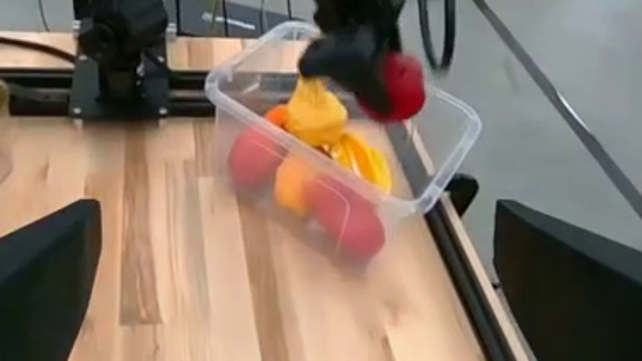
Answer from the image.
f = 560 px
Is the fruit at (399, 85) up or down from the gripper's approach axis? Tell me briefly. It's down.
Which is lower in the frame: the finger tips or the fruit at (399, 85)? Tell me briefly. The finger tips are lower in the frame.
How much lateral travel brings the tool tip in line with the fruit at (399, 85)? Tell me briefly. 119 mm right, more or less.
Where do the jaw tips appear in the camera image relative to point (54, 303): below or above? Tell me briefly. The jaw tips appear above point (54, 303) in the camera image.
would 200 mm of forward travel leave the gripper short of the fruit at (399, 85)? Yes.
